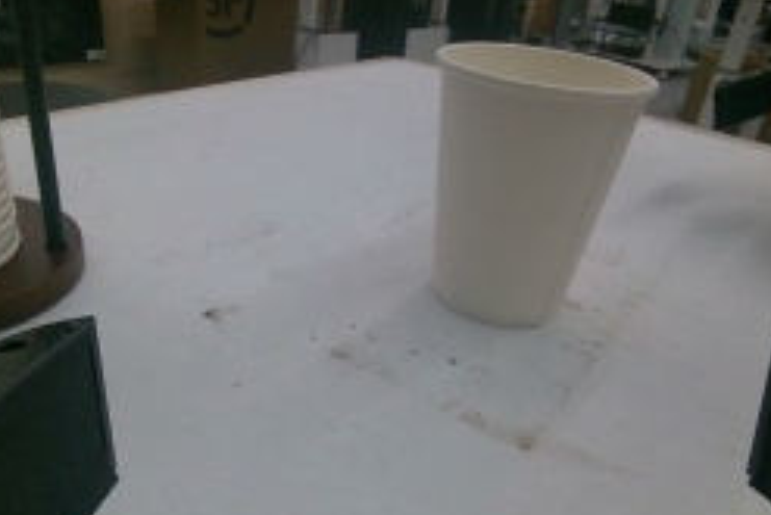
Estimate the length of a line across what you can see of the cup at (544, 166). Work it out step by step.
Physical size: about 10.7 cm
Opposite edges: (540, 324), (548, 52)
Apparent size = sqrt((548 - 540)^2 + (324 - 52)^2) = 272 px
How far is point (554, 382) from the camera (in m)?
0.231
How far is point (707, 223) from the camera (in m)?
0.385
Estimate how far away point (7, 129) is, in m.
0.388
